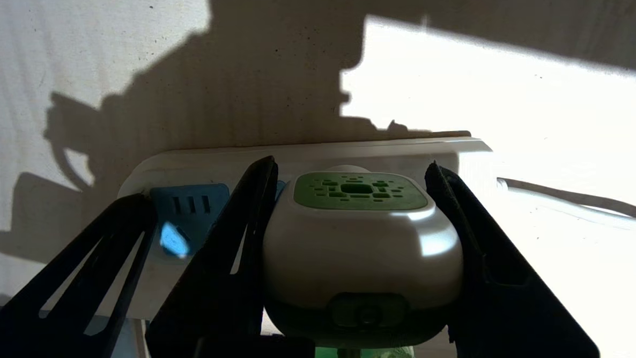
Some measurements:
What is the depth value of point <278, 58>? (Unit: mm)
154
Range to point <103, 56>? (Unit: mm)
157
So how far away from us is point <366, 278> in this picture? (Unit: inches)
3
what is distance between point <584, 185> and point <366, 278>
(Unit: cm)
16
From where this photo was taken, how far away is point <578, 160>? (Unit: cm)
17
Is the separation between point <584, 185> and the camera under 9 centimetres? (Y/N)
N
